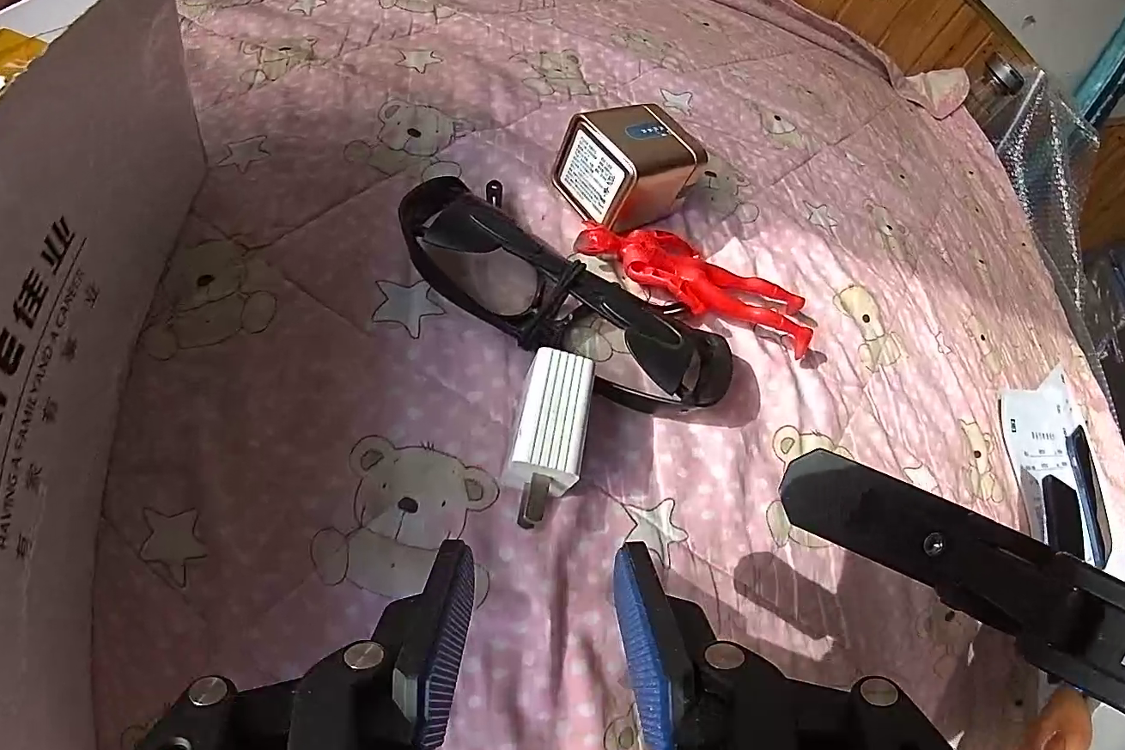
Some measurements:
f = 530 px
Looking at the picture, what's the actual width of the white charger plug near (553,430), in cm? 2.2 cm.
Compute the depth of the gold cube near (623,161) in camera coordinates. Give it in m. 0.204 m.
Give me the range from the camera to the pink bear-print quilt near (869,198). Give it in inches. 13.4 in.
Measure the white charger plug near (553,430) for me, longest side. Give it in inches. 2.4 in.
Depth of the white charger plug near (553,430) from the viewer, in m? 0.167 m.
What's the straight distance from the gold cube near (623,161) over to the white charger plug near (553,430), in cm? 12.3 cm.
